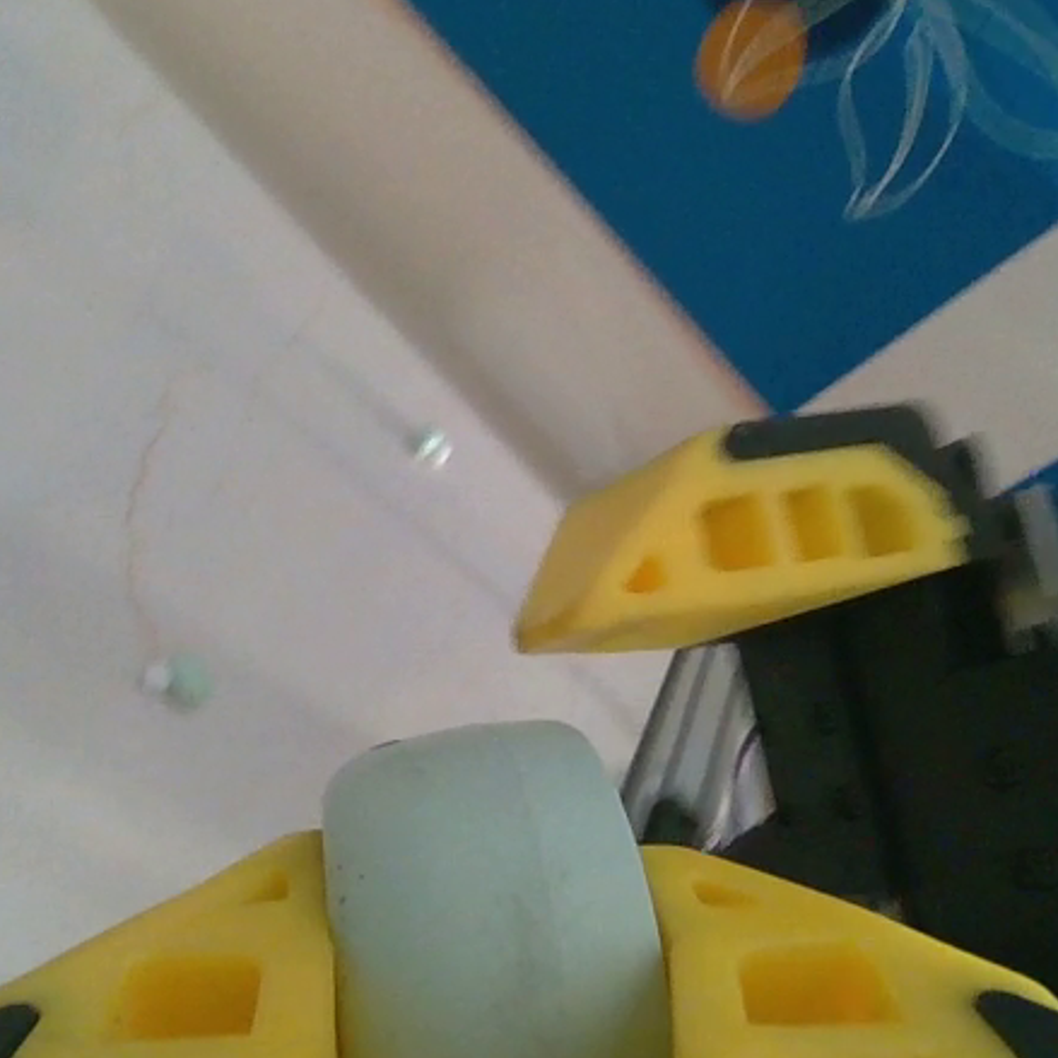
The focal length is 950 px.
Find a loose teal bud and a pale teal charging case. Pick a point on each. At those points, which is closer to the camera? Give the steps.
Loose teal bud: at (179, 678), depth: about 40.1 cm
Pale teal charging case: at (485, 873), depth: about 7.1 cm
Depths: 7.1 < 40.1
Closer to the camera: pale teal charging case
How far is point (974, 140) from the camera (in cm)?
53.1
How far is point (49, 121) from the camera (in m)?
0.527
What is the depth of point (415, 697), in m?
0.484
